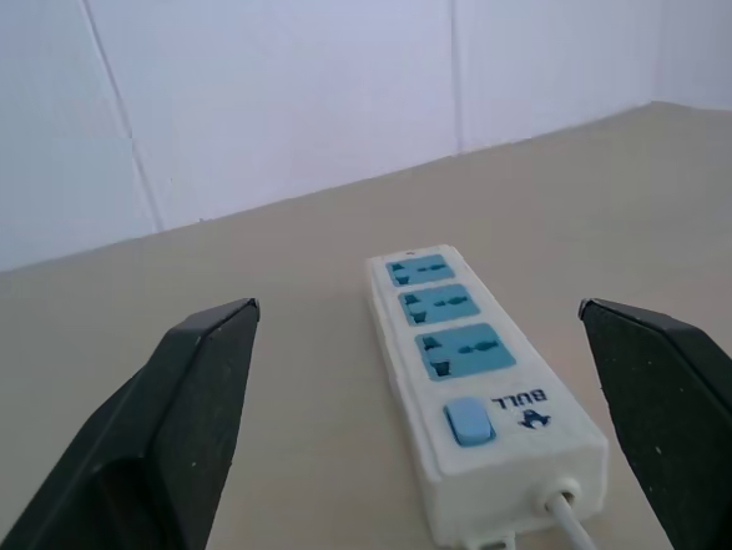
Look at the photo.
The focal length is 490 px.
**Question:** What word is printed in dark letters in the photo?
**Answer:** BULL

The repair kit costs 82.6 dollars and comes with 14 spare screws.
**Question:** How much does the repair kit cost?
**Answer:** 82.6 dollars

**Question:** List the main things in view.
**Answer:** power strip, cord, black gripper fingers, beige surface, white wall

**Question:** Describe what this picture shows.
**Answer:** A white power strip with blue sockets lies on a beige surface between two black gripper fingers, with a white wall behind.

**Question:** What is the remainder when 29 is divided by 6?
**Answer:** The remainder is 5.

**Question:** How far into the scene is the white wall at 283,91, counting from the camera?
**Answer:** approximately 509 millimeters

